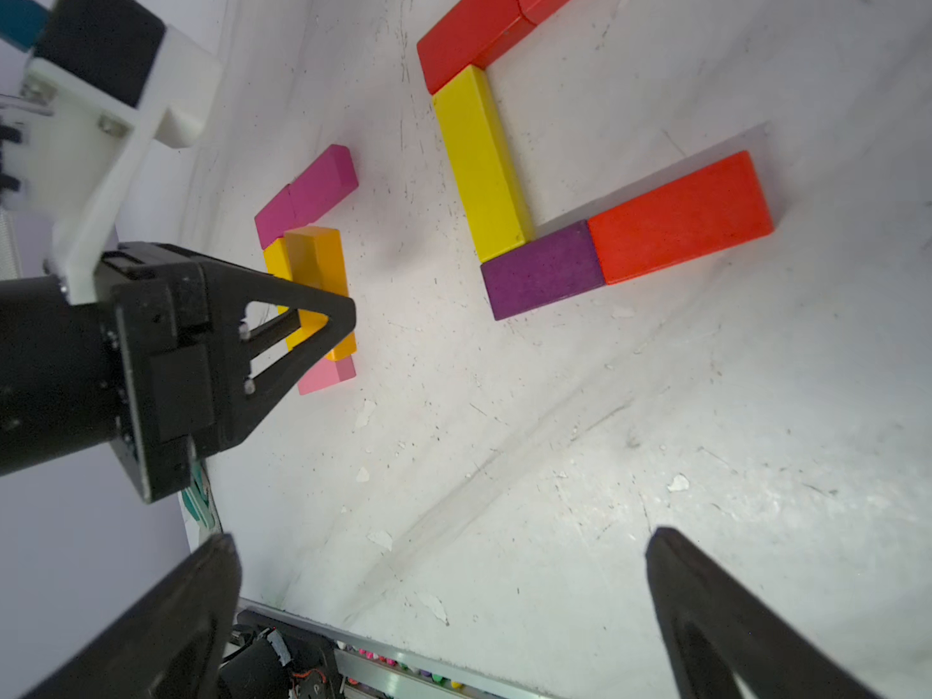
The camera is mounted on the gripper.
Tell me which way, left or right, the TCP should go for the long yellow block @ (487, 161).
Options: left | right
right
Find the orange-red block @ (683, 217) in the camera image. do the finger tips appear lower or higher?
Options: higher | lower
lower
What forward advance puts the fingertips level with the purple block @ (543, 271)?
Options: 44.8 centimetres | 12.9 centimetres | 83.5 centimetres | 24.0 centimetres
12.9 centimetres
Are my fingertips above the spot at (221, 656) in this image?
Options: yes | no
yes
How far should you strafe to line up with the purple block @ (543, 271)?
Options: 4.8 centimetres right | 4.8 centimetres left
4.8 centimetres right
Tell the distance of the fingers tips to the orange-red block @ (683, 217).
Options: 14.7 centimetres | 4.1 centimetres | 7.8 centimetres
14.7 centimetres
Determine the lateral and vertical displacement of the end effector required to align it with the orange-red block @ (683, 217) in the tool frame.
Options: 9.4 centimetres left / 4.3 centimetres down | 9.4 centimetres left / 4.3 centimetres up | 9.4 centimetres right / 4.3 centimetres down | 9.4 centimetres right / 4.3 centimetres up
9.4 centimetres right / 4.3 centimetres up
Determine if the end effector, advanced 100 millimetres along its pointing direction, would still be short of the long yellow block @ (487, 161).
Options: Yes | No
Yes
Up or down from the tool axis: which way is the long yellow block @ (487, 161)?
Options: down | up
up
